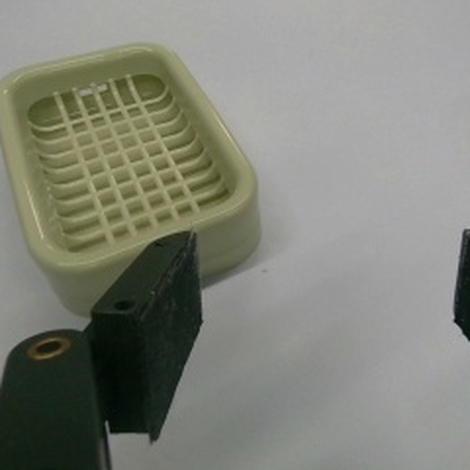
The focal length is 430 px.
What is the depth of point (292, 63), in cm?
26.4
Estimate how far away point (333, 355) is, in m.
0.157
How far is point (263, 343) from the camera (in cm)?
15.8
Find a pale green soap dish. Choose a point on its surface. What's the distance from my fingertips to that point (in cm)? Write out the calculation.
Where the fingertips would meet: pixel (320, 263), depth ≈ 11.4 cm
Pale green soap dish: pixel (130, 169), depth ≈ 18.1 cm
Ahead = object depth - fingertip depth = 18.1 - 11.4 = 6.7 cm
Right of the fingertips ≈ -7.5 cm
Down from the fingertips ≈ -3.6 cm
Distance = √(ahead² + right² + down²) = √(6.7² + (-7.5)² + (-3.6)²) = 10.7 cm
